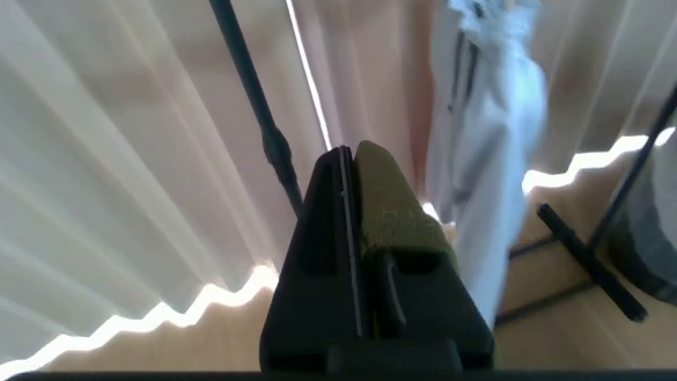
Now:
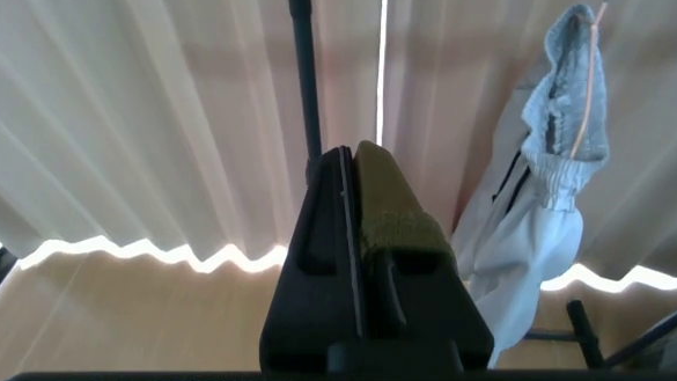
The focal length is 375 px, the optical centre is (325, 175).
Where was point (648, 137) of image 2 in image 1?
[549, 27]
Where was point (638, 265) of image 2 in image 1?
[576, 153]
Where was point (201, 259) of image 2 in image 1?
[183, 311]
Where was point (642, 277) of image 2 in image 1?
[583, 162]
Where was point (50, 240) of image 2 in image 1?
out of view
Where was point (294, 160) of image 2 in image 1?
[243, 165]
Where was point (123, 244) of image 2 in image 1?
[90, 333]
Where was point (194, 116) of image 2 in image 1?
[122, 155]
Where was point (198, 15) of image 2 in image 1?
[89, 40]
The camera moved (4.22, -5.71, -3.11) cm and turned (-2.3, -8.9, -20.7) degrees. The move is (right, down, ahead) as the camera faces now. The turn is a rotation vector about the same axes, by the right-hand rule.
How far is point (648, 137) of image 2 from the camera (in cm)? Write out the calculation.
Same point in image 1: (549, 27)
Lens distortion: small
Without the rotation = (549, 27) rotated by (2.3, 8.9, 20.7) degrees = (688, 103)
Shift in x = 688 - 648 = 40 px
Pixels from centre = 688 - 325 = 363 px
Depth = (focal length * move right - pixels from centre * move ahead) / shift = (375 * 4.22 - 363 * (-3.11)) / 40 = (1582.5 - (-1128.93)) / 40 = 2711.43 / 40 = 67.8 cm
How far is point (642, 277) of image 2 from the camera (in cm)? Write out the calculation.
Same point in image 1: (583, 162)
Lens distortion: too large to triangulate
Depth ≈ 105.1 cm
